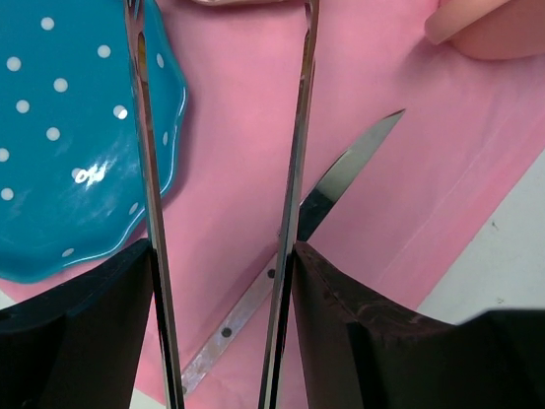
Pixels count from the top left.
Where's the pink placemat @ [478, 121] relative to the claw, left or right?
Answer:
right
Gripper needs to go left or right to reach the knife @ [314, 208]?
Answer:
right
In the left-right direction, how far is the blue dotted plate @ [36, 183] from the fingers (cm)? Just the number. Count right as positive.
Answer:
-11.4
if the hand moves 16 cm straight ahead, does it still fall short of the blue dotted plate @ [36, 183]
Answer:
no
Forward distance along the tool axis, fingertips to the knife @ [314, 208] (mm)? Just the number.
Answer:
71
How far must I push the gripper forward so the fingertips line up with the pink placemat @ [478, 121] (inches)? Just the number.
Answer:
4.5
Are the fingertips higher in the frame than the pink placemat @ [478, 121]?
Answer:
no
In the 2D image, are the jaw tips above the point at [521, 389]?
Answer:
yes
